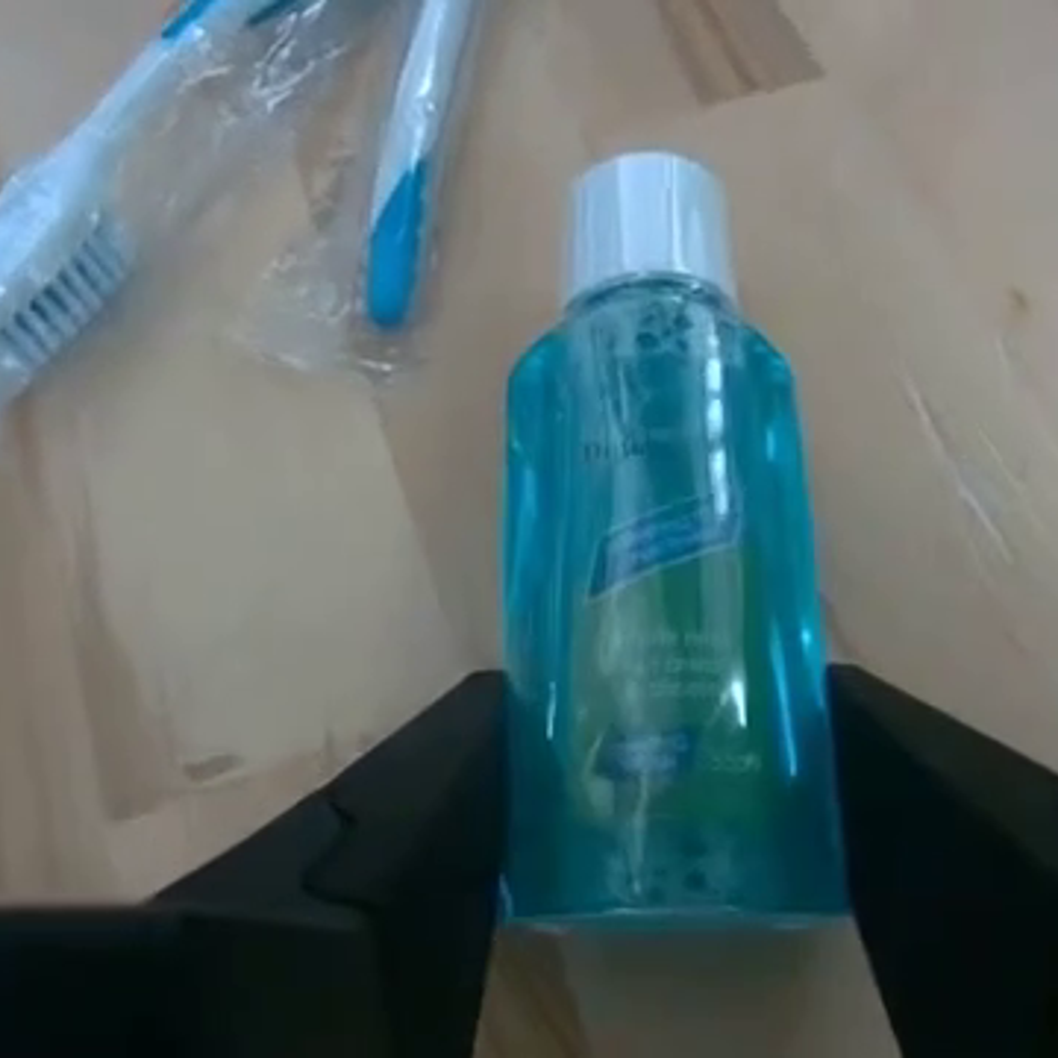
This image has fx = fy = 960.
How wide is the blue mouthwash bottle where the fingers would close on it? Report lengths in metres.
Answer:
about 0.034 m
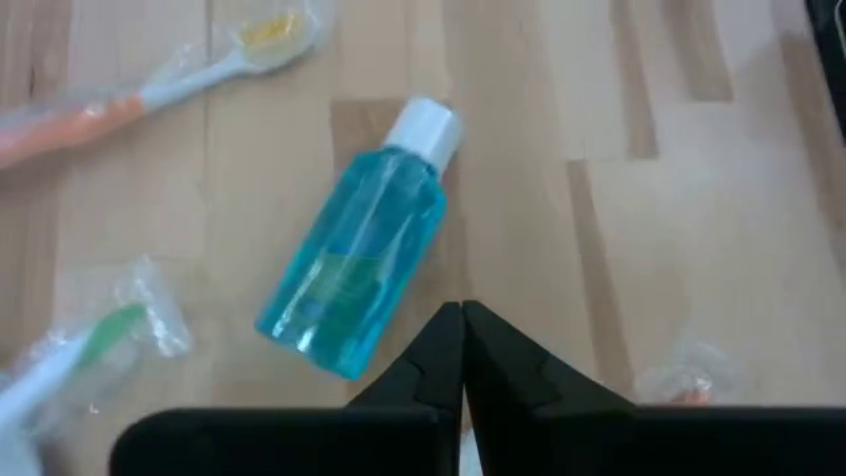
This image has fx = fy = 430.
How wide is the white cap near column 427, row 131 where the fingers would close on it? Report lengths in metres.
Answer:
about 0.022 m
